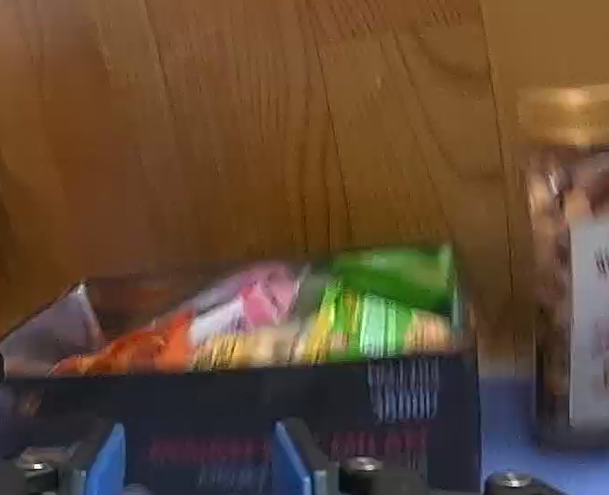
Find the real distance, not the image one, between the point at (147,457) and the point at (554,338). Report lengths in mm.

173

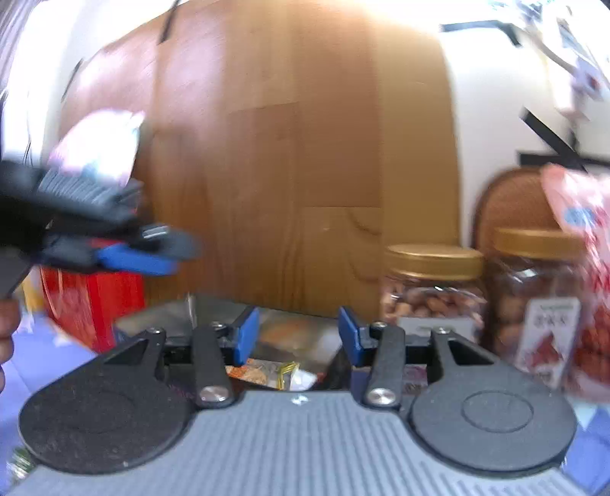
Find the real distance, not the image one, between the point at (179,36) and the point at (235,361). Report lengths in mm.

482

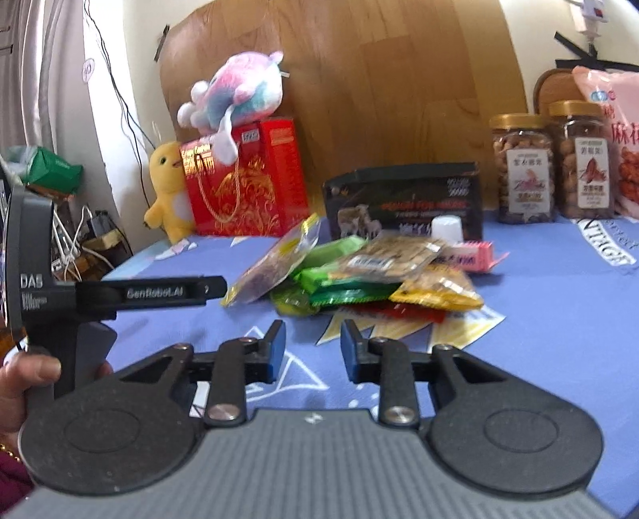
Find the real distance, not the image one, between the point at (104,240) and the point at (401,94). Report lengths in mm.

762

